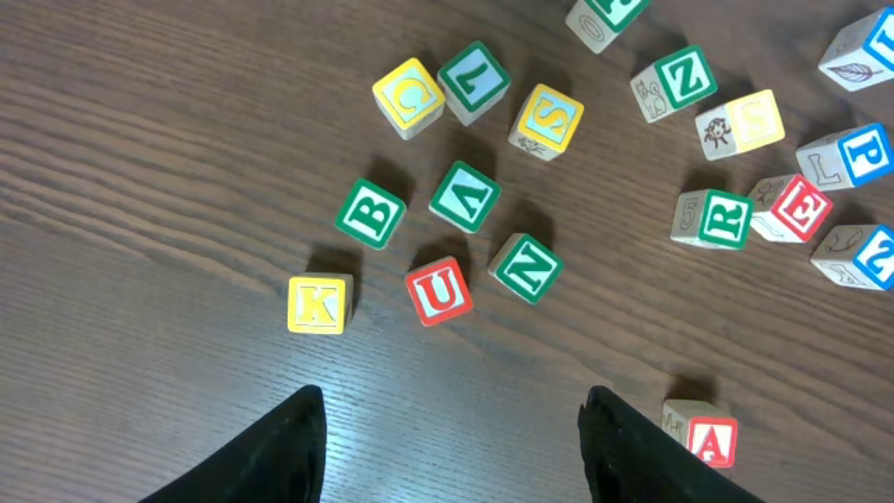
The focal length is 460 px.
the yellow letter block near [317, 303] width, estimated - 33 millimeters.
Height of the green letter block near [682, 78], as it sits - 30 millimeters.
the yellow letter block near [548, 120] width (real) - 32 millimeters.
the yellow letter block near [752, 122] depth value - 258 millimeters.
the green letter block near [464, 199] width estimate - 30 millimeters.
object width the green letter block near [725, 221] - 28 millimeters.
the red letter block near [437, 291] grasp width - 30 millimeters.
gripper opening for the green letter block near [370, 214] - 30 millimeters.
